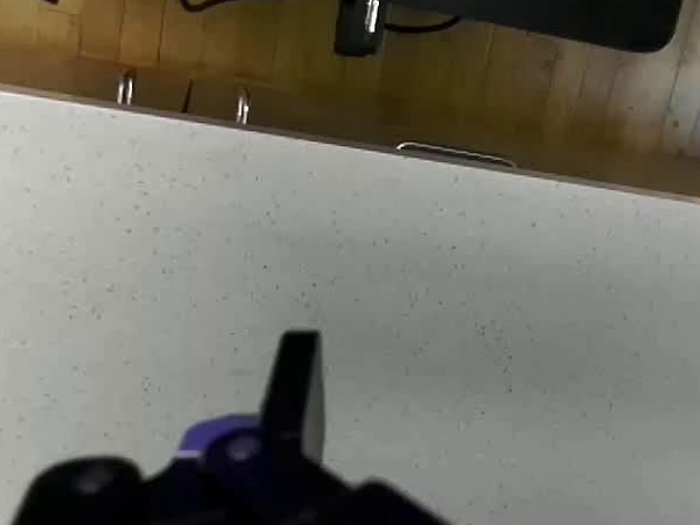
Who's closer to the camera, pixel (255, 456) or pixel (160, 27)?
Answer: pixel (255, 456)
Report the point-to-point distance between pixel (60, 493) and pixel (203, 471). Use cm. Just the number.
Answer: 1.7
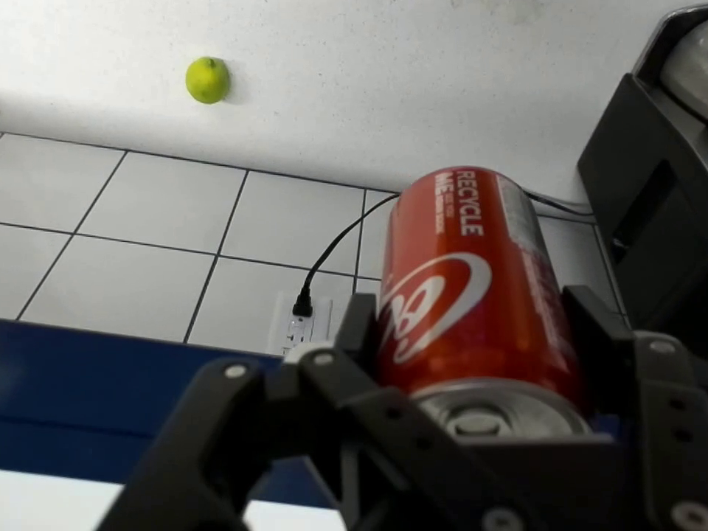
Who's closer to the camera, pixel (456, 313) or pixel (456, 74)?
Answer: pixel (456, 313)
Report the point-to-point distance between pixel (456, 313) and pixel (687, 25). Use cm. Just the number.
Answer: 74.2
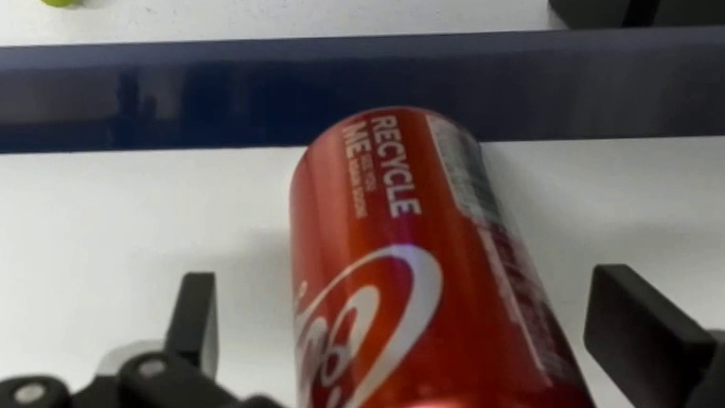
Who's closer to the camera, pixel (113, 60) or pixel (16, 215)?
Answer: pixel (16, 215)
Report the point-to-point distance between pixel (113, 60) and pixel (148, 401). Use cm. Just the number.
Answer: 16.4
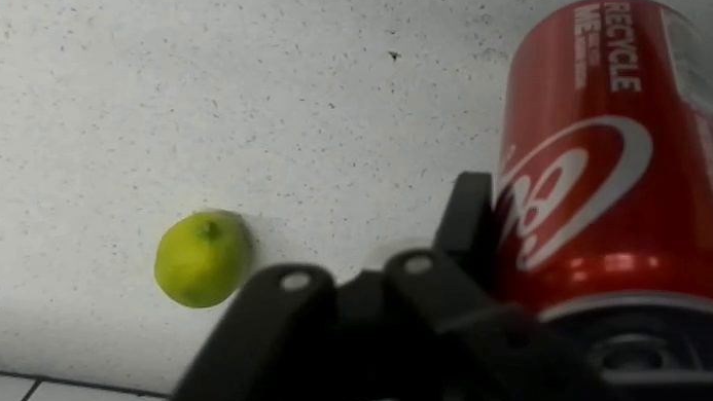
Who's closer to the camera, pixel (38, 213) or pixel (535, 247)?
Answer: pixel (535, 247)
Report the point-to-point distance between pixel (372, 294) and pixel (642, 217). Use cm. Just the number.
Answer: 4.8
